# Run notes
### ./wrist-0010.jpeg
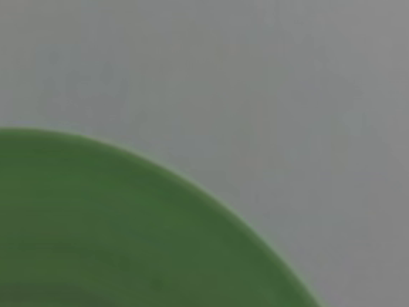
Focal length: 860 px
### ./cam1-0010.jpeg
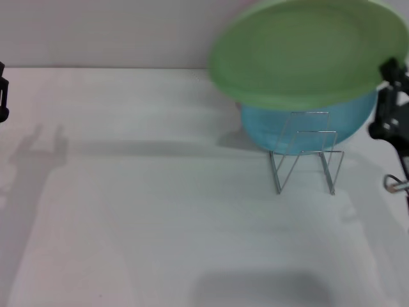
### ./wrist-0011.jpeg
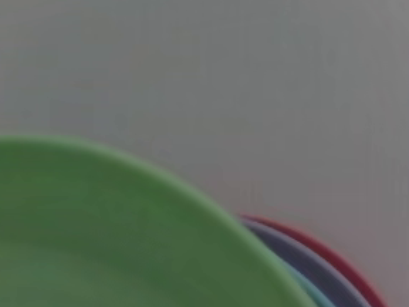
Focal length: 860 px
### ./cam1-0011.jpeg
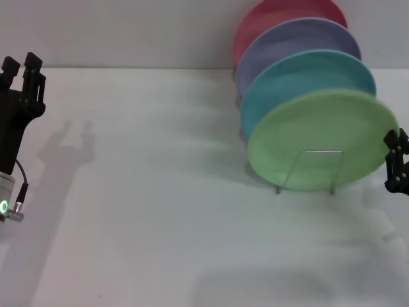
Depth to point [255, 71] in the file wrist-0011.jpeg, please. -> roughly 42.3 cm
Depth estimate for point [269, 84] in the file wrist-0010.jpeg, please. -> roughly 44.9 cm
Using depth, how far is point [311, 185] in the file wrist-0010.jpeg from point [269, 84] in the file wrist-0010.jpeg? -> roughly 5.7 cm
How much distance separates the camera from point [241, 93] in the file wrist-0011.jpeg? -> roughly 42.3 cm
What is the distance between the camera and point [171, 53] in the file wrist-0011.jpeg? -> roughly 42.7 cm
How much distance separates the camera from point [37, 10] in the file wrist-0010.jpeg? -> roughly 45.7 cm
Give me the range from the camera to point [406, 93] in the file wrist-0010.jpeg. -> roughly 44.6 cm
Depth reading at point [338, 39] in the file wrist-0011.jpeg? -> roughly 41.9 cm
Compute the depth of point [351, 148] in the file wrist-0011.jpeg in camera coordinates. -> roughly 41.5 cm
